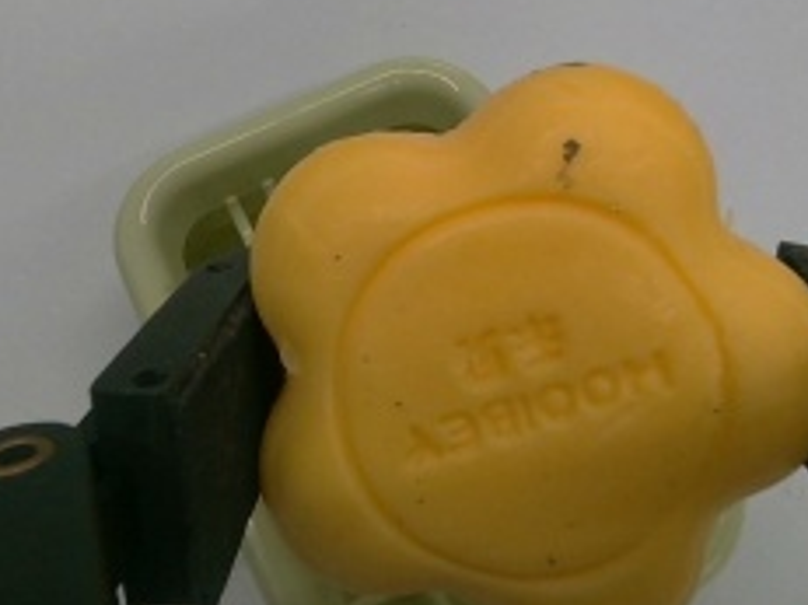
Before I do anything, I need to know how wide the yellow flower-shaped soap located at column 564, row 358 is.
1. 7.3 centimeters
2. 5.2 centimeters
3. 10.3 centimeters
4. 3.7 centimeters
2.
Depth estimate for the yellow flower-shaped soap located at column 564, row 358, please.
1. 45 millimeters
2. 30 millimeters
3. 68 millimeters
3.
